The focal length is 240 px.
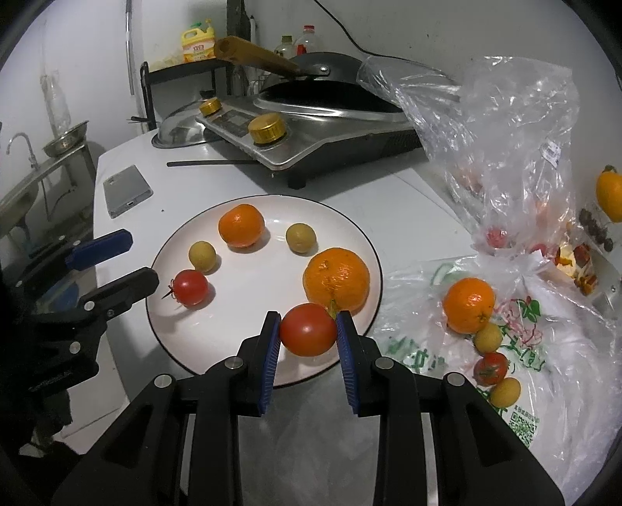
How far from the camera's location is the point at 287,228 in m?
0.23

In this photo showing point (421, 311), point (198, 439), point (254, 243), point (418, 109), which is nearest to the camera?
point (198, 439)

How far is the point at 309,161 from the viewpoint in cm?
25.4

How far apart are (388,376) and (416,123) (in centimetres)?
34.8

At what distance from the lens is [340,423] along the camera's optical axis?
0.12 m

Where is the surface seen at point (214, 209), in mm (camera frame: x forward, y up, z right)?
(214, 43, -88)

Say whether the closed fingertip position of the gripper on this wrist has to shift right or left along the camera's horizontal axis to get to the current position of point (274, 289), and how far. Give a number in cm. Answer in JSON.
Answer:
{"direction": "left", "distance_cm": 2.7}

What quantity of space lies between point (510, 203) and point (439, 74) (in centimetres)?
31.7

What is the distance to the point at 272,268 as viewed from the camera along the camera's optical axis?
0.20 metres

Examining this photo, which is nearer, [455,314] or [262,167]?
[455,314]

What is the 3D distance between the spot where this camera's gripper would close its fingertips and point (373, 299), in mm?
49

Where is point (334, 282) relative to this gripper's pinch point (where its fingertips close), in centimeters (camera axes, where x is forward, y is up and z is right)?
(1.5, 1.9, 1.5)

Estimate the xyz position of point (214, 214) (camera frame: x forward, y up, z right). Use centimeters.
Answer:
(21.4, 3.8, -8.8)

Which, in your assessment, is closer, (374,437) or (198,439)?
(198,439)

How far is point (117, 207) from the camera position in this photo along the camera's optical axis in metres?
0.26

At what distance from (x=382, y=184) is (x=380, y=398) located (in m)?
0.30

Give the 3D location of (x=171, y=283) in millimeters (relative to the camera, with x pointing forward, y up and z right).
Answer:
(162, -22, -104)

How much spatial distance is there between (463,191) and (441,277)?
164mm

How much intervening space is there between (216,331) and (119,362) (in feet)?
0.31

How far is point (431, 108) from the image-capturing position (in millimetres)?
288

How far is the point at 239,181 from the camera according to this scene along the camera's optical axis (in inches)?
12.25

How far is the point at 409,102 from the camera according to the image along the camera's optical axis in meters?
0.29

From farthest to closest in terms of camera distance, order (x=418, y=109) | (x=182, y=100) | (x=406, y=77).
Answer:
(x=182, y=100) > (x=406, y=77) > (x=418, y=109)

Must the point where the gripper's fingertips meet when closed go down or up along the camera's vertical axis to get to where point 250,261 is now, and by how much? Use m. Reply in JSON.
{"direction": "up", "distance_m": 0.031}

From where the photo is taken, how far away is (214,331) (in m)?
0.16

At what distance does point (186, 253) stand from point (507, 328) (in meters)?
0.30
